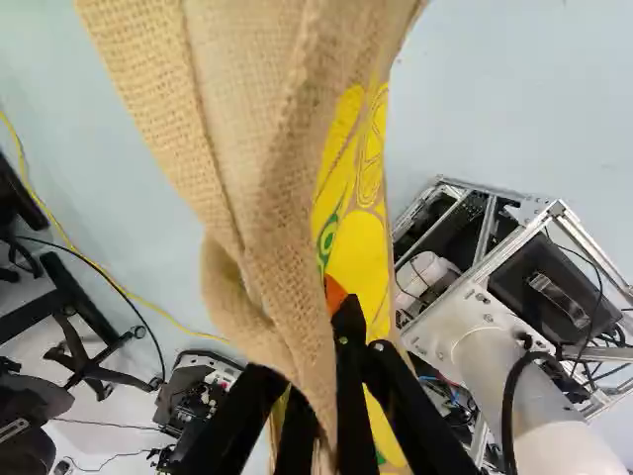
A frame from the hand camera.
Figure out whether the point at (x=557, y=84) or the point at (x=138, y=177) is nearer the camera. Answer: The point at (x=557, y=84)
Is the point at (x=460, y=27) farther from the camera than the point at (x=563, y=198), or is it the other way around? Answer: The point at (x=563, y=198)
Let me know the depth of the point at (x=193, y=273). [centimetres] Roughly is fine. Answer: 110 centimetres
